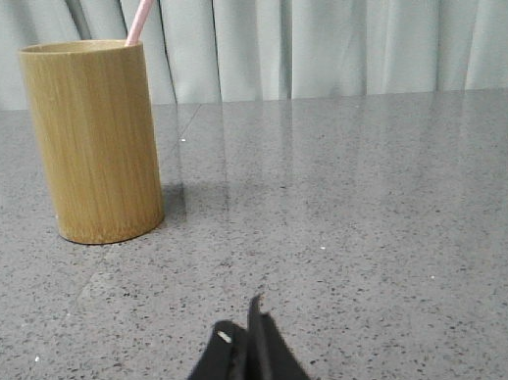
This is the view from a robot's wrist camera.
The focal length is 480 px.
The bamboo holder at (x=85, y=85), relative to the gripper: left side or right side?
left
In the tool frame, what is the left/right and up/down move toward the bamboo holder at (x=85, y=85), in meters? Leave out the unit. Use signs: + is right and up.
[-0.097, 0.046]
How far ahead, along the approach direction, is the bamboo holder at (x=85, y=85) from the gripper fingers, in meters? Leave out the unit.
0.209
